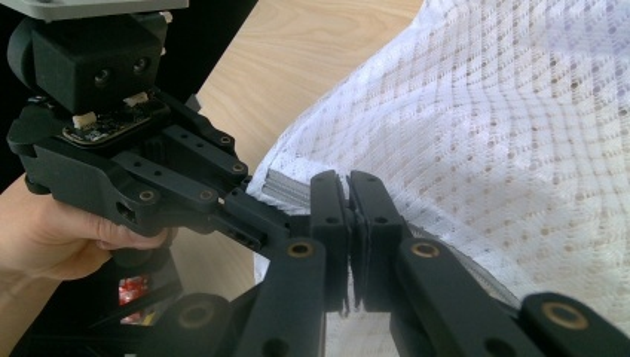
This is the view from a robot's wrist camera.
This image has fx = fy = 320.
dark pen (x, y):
no dark pen visible
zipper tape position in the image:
(287, 185)
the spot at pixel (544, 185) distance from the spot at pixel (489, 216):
2.1 cm
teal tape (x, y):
not in view
